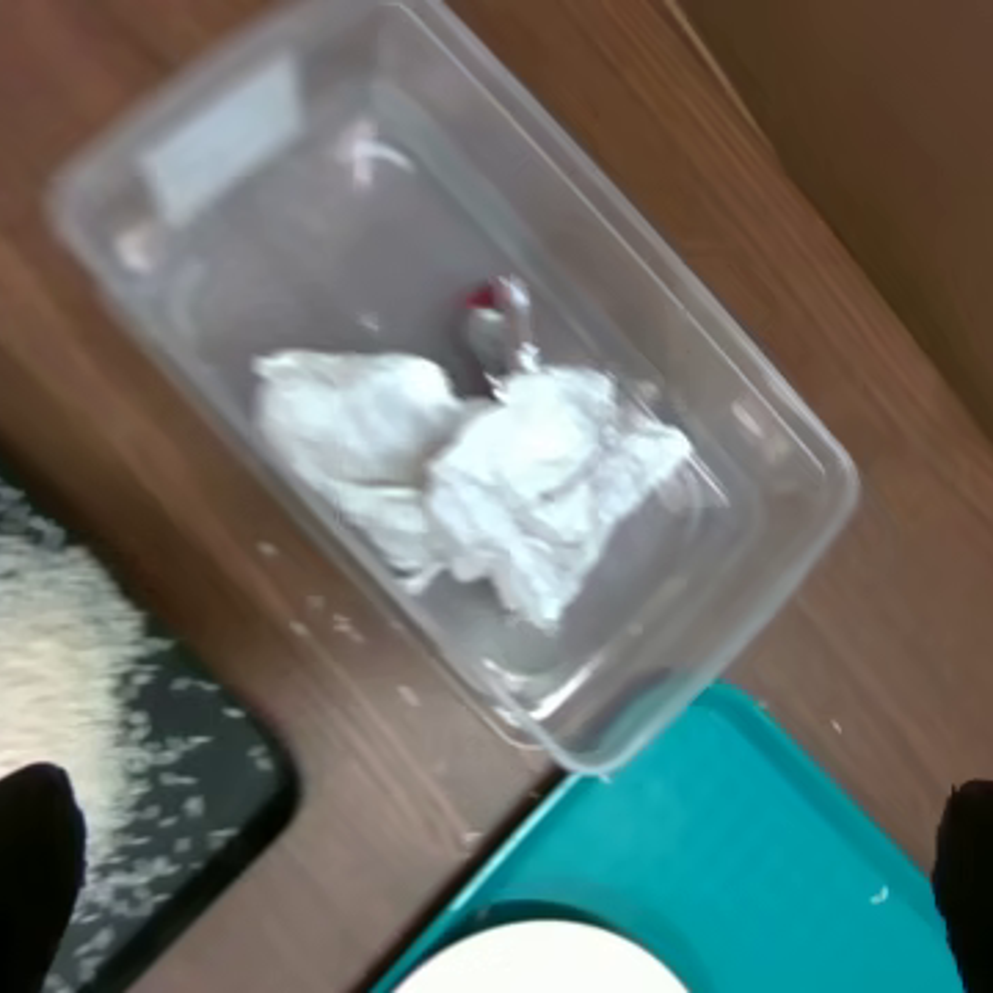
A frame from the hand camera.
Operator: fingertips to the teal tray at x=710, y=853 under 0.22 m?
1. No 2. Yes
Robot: 1
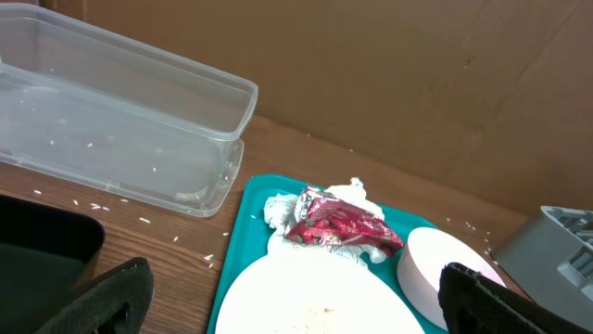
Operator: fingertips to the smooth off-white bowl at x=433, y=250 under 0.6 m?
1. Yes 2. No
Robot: 1
